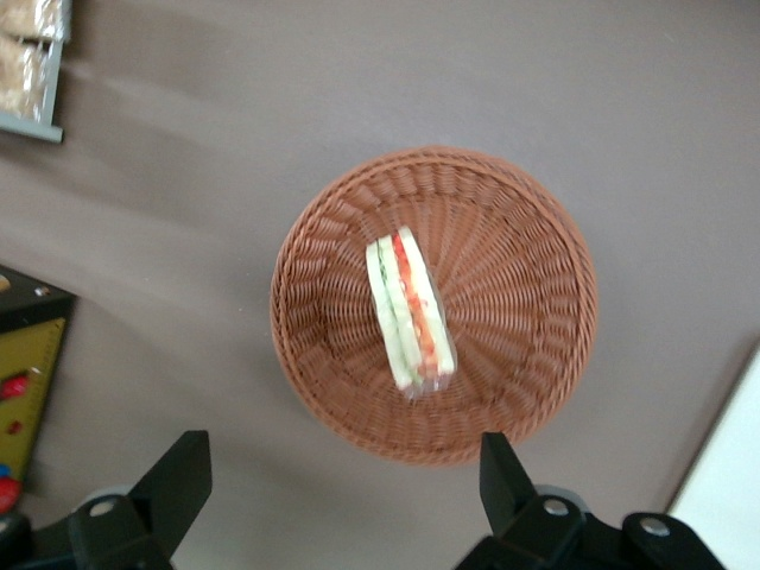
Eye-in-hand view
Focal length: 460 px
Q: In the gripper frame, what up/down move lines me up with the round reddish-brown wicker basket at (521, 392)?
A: 0.091 m down
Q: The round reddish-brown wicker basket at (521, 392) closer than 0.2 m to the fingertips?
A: no
